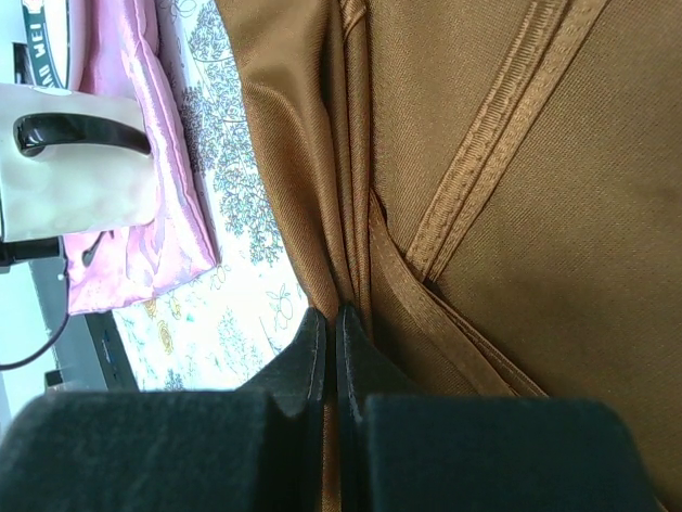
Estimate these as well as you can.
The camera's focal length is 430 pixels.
Please identify which of the napkin located at (500, 214) and the point at (300, 302) is nearest the camera. -> napkin located at (500, 214)
Compare the point at (94, 440) with the point at (393, 243): which one is closer to the camera? -> point at (94, 440)
The point at (39, 164) and the point at (595, 283): which of them is farther from the lens? -> point at (39, 164)
Estimate the distance between the camera and the point at (5, 114). I need it in mm. A rough figure will do. Number only. -> 208
is the camera less than 400mm away from the point at (25, 193) -> Yes.
Give an estimate of the distance between the point at (39, 164) and the napkin located at (500, 214). I need it in mm. A rough figure will do. Number only. -> 224
